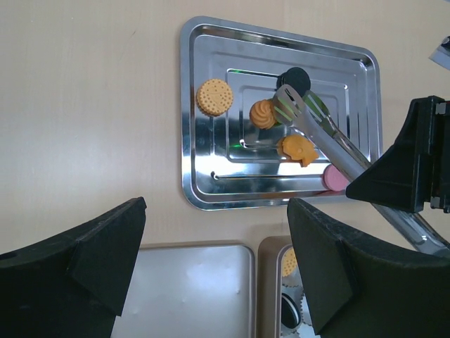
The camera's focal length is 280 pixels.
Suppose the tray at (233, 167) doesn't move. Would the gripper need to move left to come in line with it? Nope.
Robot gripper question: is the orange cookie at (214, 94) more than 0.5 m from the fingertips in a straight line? Nope.
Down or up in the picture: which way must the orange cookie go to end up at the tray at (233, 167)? down
